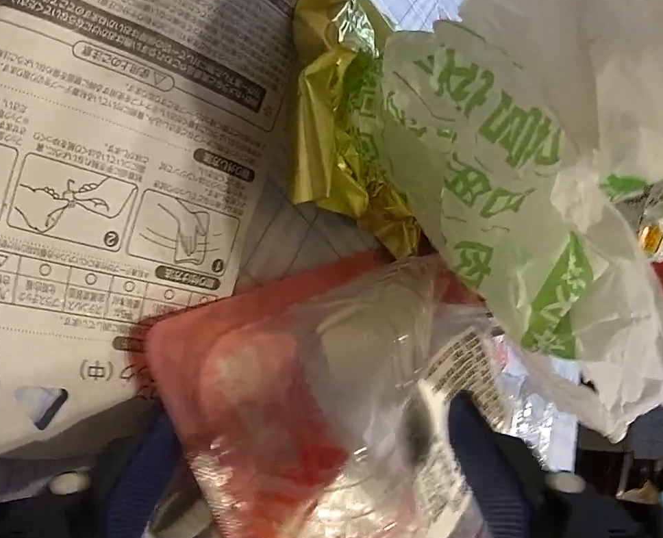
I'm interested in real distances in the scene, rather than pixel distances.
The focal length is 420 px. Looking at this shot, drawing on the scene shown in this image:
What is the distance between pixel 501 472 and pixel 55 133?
13.1 centimetres

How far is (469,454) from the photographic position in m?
0.087

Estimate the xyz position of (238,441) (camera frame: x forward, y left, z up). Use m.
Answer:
(0.093, 0.022, -0.041)

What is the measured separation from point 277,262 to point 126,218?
0.053 meters

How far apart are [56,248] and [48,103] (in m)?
0.039

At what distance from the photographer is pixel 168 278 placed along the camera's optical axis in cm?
11.2

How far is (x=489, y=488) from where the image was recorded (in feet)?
0.249

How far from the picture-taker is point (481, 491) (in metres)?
0.080

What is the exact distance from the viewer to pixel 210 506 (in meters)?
0.086

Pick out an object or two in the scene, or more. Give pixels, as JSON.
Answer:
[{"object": "tray", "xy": [312, 434]}]

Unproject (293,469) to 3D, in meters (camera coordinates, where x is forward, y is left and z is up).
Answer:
(0.088, 0.008, -0.045)

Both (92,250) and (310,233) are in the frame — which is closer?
(92,250)

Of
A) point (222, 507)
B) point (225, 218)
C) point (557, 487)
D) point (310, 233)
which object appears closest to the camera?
point (557, 487)

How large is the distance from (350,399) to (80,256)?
0.254 ft

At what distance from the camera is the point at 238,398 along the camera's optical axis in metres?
0.096

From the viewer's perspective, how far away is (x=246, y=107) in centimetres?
13.4

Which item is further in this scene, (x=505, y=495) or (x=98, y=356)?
(x=98, y=356)

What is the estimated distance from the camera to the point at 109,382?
0.096 meters
